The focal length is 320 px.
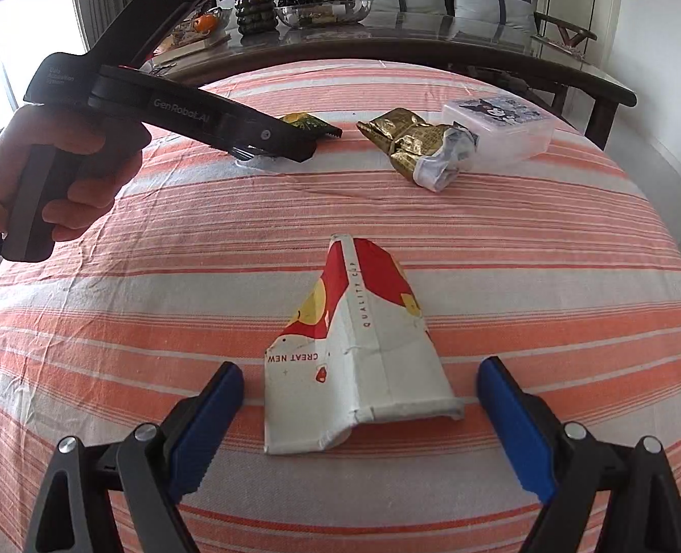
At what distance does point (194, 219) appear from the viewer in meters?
0.179

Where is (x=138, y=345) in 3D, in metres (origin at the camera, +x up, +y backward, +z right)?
(-0.032, -0.126, -0.098)

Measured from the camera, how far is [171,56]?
531 mm

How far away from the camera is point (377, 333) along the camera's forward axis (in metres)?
0.095

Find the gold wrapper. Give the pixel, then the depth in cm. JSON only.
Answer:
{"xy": [409, 145], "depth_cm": 17.6}

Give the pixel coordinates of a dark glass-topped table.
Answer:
[409,35]

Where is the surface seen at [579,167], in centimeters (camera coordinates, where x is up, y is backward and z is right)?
(9.6, -20.0, 20.3)

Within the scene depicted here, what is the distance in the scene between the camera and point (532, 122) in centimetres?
18.3

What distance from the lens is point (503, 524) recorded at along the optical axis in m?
0.072

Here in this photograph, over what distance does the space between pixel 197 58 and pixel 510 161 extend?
595 mm

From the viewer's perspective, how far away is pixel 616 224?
6.14 inches

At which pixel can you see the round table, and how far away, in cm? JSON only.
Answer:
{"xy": [536, 265], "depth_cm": 14.0}

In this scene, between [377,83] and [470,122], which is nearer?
[470,122]

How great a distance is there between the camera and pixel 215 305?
138mm

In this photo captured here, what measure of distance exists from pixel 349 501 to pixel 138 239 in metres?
0.189

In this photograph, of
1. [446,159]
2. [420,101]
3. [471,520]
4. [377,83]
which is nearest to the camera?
[471,520]

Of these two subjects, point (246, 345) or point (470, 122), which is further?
point (470, 122)

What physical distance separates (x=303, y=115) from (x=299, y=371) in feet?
0.639

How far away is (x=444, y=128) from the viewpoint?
0.530ft

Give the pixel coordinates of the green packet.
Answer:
[310,124]

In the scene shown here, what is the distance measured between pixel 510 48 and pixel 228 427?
26.61 inches
